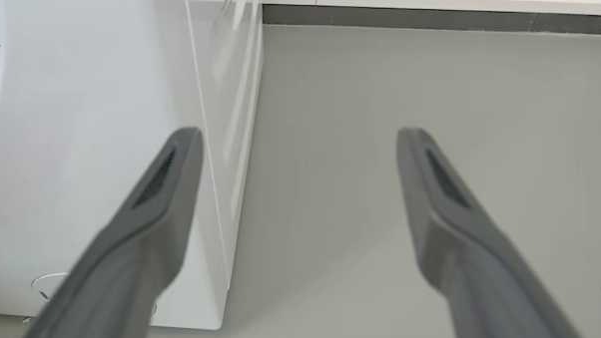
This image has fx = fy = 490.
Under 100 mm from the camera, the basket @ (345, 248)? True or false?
Not visible.

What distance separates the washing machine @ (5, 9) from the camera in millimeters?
Approx. 224 mm.

